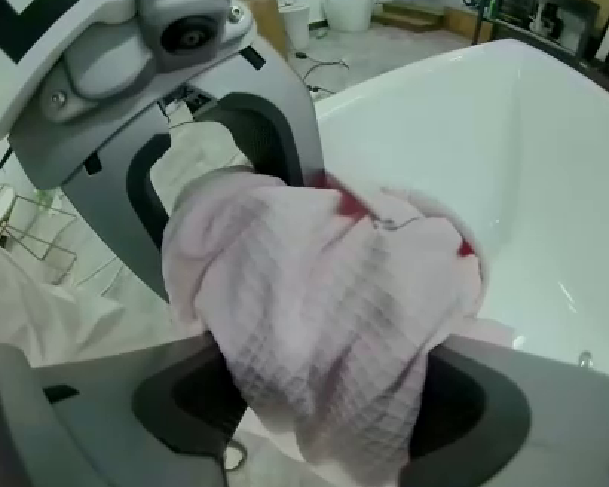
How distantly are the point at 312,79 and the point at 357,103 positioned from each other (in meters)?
1.534

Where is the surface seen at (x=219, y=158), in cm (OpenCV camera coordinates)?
(-44.5, -42.9, 106.7)

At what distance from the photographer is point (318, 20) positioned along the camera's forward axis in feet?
5.900

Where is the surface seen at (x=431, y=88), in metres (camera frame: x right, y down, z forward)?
(0.172, -0.212, 0.234)

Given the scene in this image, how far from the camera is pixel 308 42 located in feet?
5.398

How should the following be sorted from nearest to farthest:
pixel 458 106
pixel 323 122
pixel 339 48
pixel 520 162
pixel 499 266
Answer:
1. pixel 323 122
2. pixel 458 106
3. pixel 520 162
4. pixel 499 266
5. pixel 339 48

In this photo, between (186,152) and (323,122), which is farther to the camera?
(186,152)

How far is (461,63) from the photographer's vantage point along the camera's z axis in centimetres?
23.3

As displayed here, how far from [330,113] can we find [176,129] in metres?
1.536

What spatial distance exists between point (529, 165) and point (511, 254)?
0.273 m

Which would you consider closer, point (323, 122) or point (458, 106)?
point (323, 122)

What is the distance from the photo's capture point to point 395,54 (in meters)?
1.411

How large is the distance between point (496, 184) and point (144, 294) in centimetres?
121.3

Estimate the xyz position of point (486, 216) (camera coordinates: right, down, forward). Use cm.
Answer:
(46.7, -6.2, 46.4)

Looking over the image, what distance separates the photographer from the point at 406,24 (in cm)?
163.3

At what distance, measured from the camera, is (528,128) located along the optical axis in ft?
1.151

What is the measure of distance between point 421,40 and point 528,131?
7.072ft

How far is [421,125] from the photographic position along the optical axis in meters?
0.255

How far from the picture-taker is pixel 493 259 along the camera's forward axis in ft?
1.725

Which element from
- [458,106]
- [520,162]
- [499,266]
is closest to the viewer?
[458,106]

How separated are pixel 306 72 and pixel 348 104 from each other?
65.97 inches

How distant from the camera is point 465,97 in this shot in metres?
0.267

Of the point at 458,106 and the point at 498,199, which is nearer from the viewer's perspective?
the point at 458,106
